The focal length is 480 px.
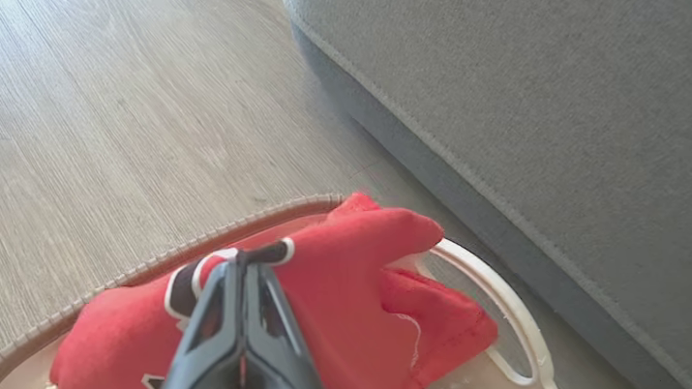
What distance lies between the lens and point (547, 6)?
1.001 ft

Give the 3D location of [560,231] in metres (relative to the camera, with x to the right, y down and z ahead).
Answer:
(0.150, 0.027, 0.368)

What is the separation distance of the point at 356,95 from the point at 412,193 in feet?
0.429

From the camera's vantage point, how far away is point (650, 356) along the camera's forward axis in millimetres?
370

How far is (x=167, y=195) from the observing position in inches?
18.08

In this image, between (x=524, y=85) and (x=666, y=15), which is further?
(x=524, y=85)

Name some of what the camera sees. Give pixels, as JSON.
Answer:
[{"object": "clothing", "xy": [355, 313]}]

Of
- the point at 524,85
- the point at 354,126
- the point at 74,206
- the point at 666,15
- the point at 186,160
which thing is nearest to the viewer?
the point at 666,15

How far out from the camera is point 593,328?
407mm

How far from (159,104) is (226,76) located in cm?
9.2

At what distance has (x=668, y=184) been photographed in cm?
30.2

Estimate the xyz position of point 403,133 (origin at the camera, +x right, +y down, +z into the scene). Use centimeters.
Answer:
(4.9, -5.5, 44.5)

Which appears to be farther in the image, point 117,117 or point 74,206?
point 117,117

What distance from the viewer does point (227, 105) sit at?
54.3 centimetres

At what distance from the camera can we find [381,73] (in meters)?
0.416

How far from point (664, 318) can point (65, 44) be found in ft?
2.089

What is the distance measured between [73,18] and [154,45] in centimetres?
11.5

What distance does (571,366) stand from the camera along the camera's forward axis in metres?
0.477
